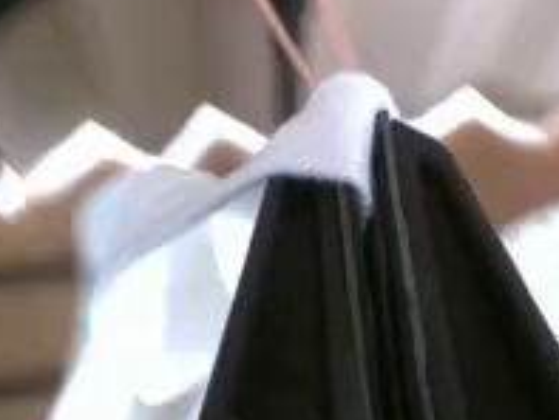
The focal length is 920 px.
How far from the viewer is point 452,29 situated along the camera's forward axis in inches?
45.33

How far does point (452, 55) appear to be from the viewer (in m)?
1.22

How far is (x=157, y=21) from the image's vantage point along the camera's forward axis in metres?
1.08

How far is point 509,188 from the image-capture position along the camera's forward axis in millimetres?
1422

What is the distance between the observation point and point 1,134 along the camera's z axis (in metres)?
1.24

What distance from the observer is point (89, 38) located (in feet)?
3.51

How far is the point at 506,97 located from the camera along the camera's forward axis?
1.34 meters
